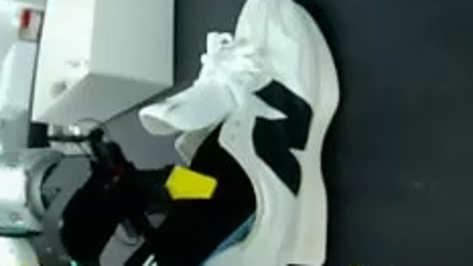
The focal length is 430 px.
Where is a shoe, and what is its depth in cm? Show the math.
Pixel: (264, 88)
Edge pixels: (214, 34), (312, 264)
Size in pixels = sqrt((312 - 214)^2 + (264 - 34)^2) = 250 px
Physical size: about 24.7 cm
Distance from the camera = focal length * physical size / size in pixels = 430 * 24.7 / 250 = 42.5 cm
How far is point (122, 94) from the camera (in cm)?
70.7
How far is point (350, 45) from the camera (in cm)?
38.8
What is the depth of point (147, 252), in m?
0.339
